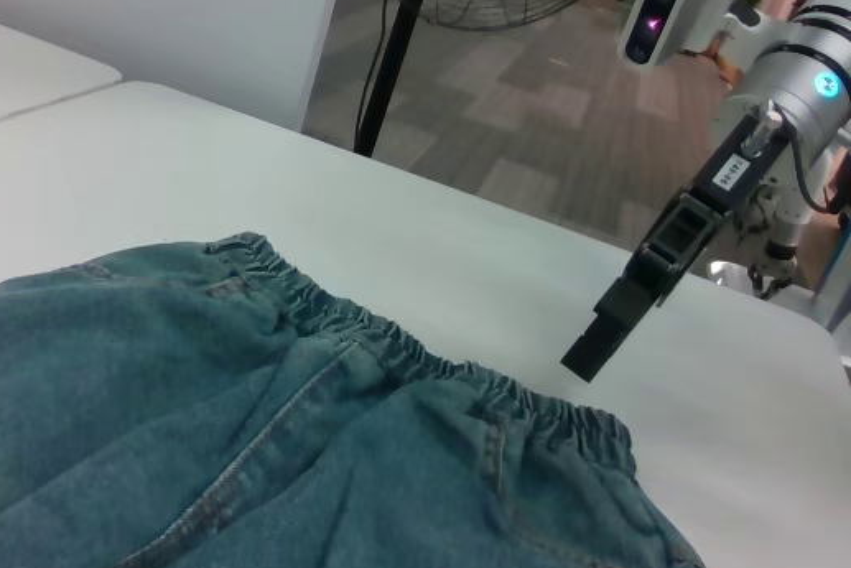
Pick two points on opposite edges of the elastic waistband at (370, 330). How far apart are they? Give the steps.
True size ≈ 22.2 cm
Opposite edges: (208, 247), (634, 466)
Size in the image = √((634 − 208)² + (466 − 247)²) = 479 px
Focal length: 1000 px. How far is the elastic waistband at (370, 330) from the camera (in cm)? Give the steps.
Depth = focal length × true size ÷ size in the image = 1000 × 22.2 ÷ 479 = 46.3 cm
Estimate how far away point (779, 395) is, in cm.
59.3
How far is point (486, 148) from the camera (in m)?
3.09
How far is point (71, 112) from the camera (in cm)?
73.2
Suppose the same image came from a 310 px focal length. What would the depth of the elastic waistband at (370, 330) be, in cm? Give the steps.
Depth = focal length × true size ÷ size in the image = 310 × 22.2 ÷ 479 = 14.4 cm
